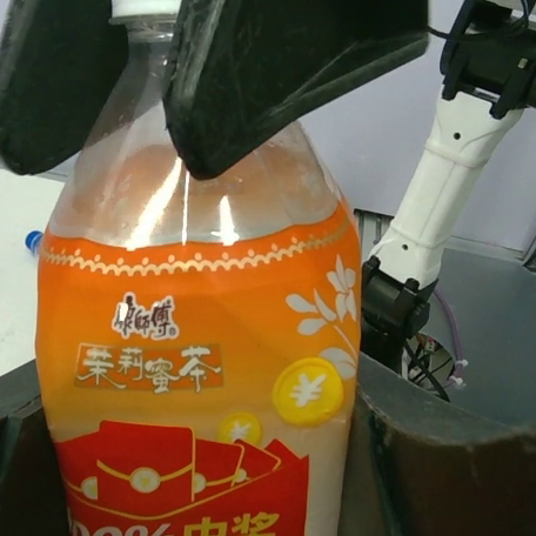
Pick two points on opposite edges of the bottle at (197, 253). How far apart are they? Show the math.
Physical size ≈ 5.7 cm
Opposite edges: (40, 253), (359, 253)
Size in the image = 359 - 40 = 319 px
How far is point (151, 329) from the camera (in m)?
0.078
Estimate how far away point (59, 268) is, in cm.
8.4
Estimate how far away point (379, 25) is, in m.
0.115
